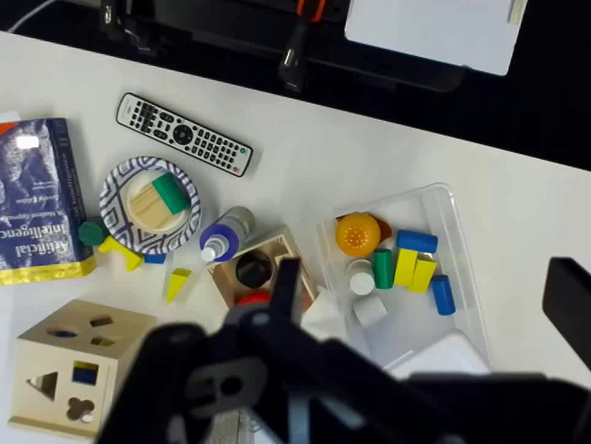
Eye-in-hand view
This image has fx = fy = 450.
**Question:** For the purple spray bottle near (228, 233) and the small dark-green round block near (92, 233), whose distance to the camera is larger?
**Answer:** the small dark-green round block

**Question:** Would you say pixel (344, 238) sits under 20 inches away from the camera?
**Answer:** nope

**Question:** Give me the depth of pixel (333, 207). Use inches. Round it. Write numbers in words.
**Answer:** twenty-nine inches

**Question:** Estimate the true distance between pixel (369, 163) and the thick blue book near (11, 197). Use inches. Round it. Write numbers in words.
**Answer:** twenty-one inches

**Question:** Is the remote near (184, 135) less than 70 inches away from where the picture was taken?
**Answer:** yep

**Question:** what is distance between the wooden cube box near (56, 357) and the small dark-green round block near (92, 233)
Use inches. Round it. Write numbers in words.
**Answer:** seven inches

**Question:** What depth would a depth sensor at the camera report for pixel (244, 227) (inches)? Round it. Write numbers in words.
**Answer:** twenty-six inches

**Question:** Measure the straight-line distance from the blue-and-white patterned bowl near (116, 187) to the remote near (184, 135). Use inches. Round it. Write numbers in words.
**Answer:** five inches

